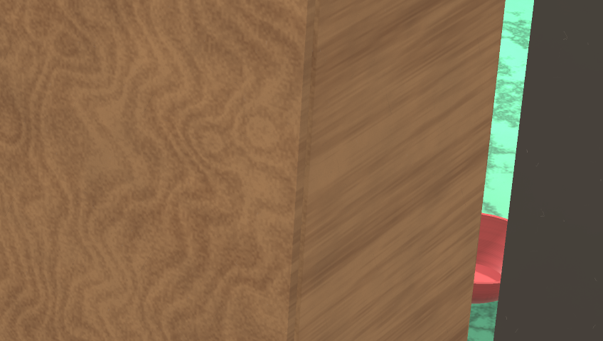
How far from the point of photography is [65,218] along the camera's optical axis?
4.428 ft

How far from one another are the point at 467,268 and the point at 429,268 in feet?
0.215

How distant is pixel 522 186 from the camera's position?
4.352 ft

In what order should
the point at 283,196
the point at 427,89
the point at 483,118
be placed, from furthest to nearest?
the point at 483,118 → the point at 427,89 → the point at 283,196

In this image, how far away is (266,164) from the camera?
122.8cm

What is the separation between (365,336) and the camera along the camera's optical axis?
136.2 cm

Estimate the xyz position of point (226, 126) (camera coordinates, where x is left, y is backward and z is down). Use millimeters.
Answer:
(47, -1235, -27)

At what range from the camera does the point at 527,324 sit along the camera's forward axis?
1375 millimetres

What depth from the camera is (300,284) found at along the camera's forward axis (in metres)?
1.260

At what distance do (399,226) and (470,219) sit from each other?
0.113 meters

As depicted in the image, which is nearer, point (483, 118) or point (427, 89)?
point (427, 89)

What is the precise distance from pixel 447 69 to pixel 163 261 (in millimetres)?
231

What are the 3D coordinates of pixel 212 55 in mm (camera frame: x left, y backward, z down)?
(55, -1220, -71)

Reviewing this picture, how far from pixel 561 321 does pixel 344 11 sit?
0.306 meters

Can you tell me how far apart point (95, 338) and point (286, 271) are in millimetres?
191

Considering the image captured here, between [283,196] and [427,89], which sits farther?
[427,89]

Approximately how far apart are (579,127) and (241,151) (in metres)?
0.229

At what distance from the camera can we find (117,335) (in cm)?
136.3

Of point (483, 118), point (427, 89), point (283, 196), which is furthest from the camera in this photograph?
point (483, 118)

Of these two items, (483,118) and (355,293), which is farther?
(483,118)

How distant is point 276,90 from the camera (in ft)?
3.939

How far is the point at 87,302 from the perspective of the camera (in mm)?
1368

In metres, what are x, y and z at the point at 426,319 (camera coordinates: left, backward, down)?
(-0.090, -1.440, 0.108)
